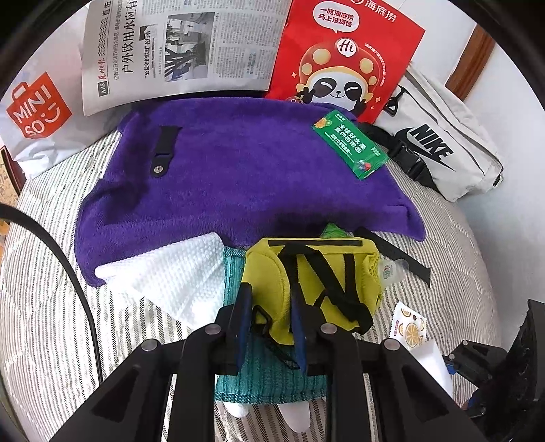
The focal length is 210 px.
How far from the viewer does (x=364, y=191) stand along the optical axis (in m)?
0.255

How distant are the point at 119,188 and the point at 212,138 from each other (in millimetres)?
140

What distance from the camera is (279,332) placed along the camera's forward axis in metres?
0.103

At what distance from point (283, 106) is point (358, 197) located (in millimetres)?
175

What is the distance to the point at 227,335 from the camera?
0.074m

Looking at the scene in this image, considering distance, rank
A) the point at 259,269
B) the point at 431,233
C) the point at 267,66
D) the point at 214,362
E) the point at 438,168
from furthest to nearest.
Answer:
the point at 438,168
the point at 431,233
the point at 267,66
the point at 259,269
the point at 214,362

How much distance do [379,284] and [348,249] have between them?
3.4 centimetres

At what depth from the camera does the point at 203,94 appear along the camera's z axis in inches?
9.36

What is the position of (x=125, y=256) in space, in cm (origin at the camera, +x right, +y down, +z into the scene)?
(-11.4, 1.6, 13.7)

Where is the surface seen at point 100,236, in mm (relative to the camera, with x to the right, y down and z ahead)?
(-133, 0, 126)

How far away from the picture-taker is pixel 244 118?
0.267m

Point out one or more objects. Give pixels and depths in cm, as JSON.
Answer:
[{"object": "knitted cloth", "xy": [266, 377], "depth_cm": 10.4}, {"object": "pouch", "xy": [307, 282], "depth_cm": 12.8}, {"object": "waffle cloth", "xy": [174, 272], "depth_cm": 13.4}, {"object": "towel", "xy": [238, 170], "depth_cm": 22.5}]

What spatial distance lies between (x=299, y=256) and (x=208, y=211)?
0.103m

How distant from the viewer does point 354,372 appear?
0.172ft

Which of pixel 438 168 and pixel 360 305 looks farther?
pixel 438 168

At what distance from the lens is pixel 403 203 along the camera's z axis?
216mm

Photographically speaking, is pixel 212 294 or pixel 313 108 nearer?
pixel 212 294

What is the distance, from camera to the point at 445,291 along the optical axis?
0.713ft
